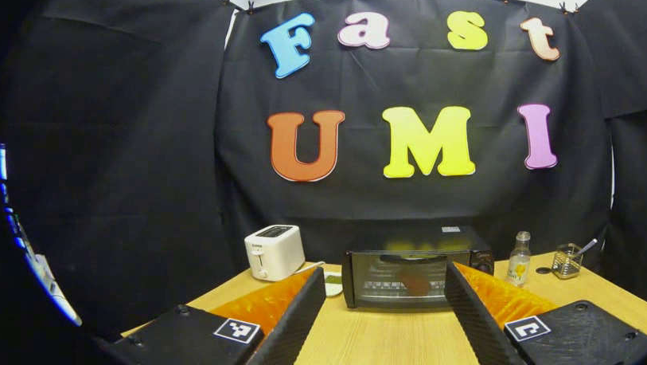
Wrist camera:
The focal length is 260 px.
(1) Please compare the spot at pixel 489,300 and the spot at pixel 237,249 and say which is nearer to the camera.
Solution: spot at pixel 489,300
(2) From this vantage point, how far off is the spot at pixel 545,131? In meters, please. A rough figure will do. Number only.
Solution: 0.66
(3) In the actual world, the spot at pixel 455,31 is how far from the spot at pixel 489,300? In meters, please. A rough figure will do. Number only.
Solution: 1.13
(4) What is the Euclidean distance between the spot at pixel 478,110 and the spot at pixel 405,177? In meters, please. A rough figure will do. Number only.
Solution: 0.41
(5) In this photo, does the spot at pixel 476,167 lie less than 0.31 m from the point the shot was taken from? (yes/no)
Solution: No
